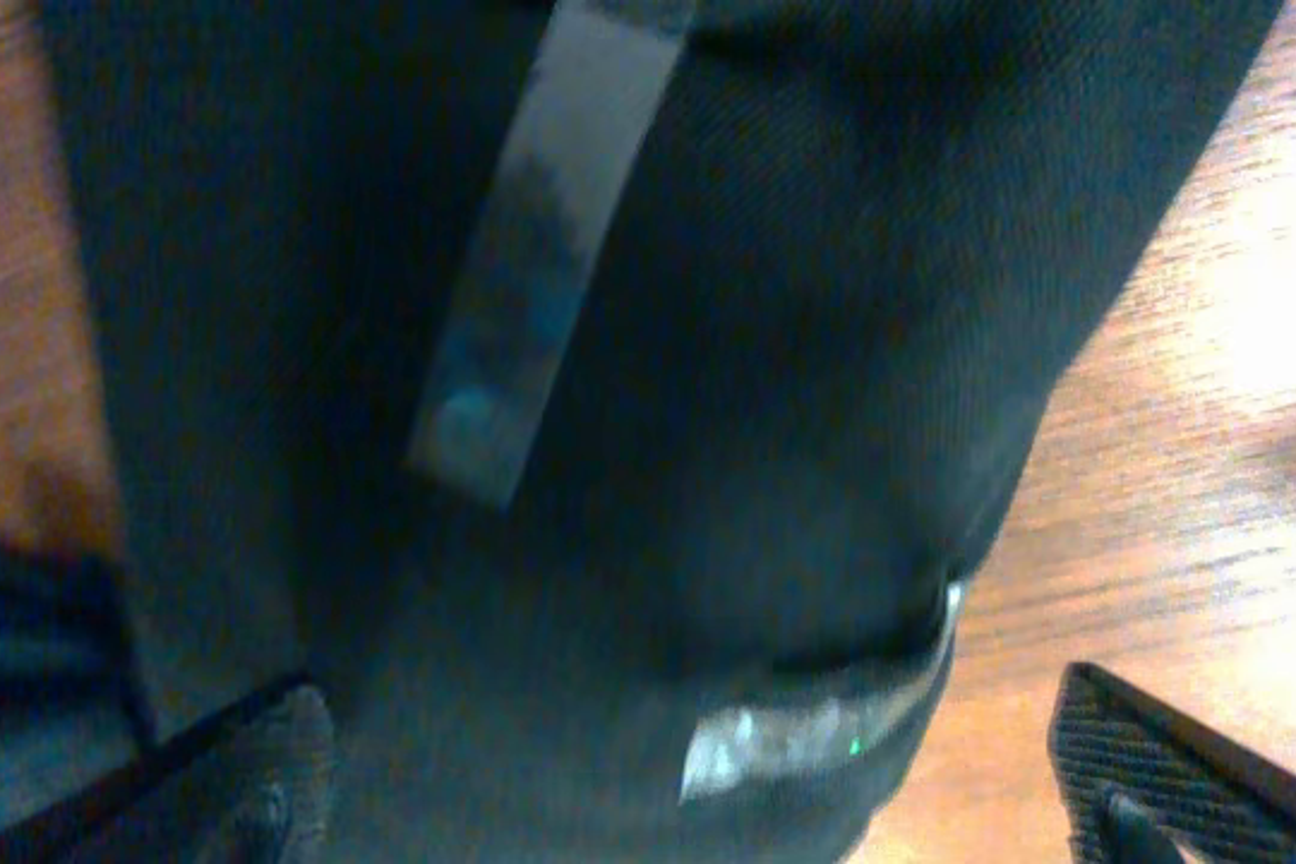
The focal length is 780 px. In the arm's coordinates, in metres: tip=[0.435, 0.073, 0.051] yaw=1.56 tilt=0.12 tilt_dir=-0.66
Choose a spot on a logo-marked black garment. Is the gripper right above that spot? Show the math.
Logo-marked black garment: pixel (699, 548)
Going straight down, the gripper lands at: (696, 649)
Error right in the picture: about 0.000 m
Error up in the picture: about 0.014 m
Picture right, in the arm's axes = (cos(yaw), sin(yaw)) = (cos(1.56), sin(1.56)) = (0.011, 1.000)
Picture up, in the arm's axes = (-sin(yaw), cos(yaw)) = (-1.000, 0.011)
Move = error right * picture right + error up * picture up = 0.000 * (0.011, 1.000) + 0.014 * (-1.000, 0.011) = (-0.014, 0.000) m
Target = tip + move = (0.435, 0.073) + (-0.014, 0.000) = (0.421, 0.073) m
Distance to move = sqrt((-0.014)^2 + 0.000^2) = 0.014 m
Lined up (within 0.02 m)? 0.014 < 0.02, so yes
